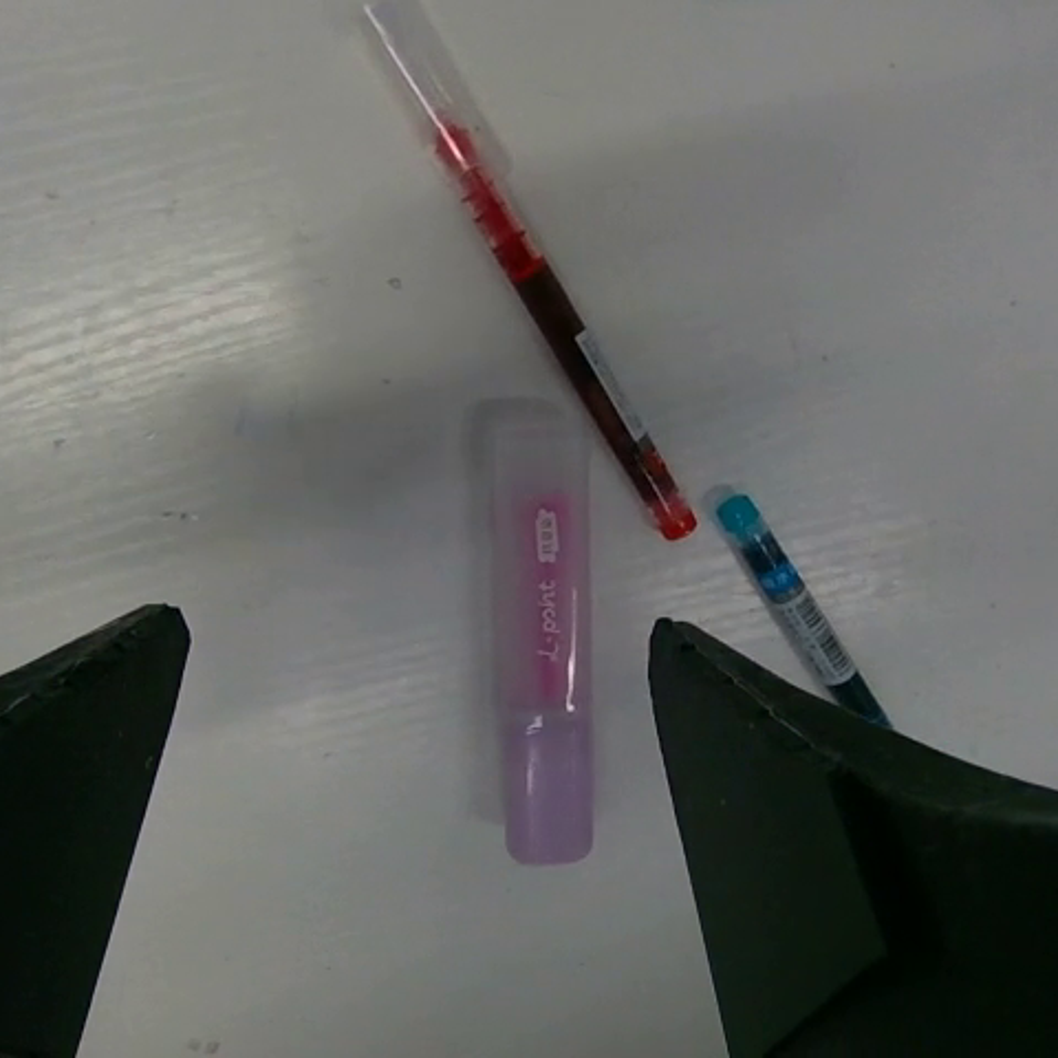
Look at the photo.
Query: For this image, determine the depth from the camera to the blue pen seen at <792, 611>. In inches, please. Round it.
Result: I'd say 9in.
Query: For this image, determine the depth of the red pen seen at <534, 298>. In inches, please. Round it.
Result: I'd say 8in.
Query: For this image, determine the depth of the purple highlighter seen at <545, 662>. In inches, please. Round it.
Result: I'd say 9in.
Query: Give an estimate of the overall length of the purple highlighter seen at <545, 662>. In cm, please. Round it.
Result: I'd say 13cm.
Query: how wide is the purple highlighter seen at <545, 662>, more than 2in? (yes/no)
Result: No.
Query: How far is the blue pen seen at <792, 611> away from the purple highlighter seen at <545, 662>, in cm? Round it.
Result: Straight line: 7cm.
